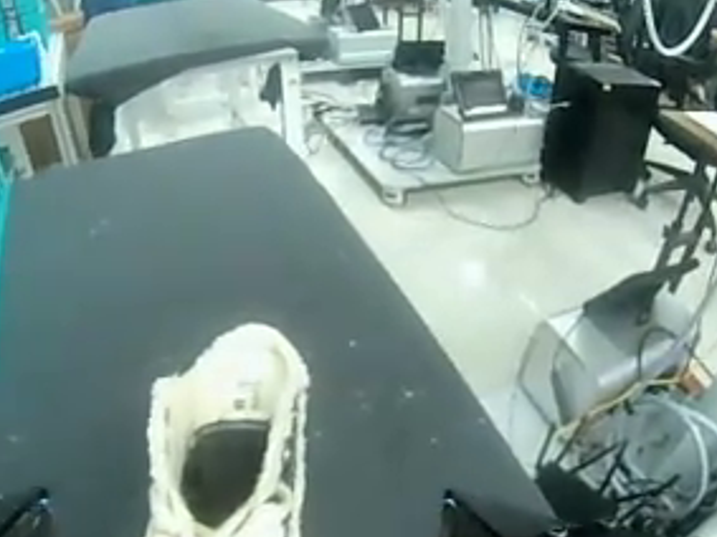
What's the camera's distance to the point at (578, 214)? I need it in feet.
7.0 feet

From the point at (457, 77), how far is the point at (317, 525)? I need it in feet.
6.4 feet

Does the point at (540, 64) fall at a range of less than 6 feet from the camera?
no

Which is the closer of the two, the point at (457, 77) or the point at (317, 525)?
the point at (317, 525)

I'd like the distance from the camera to the point at (361, 404). I need it in feet.
1.3 feet

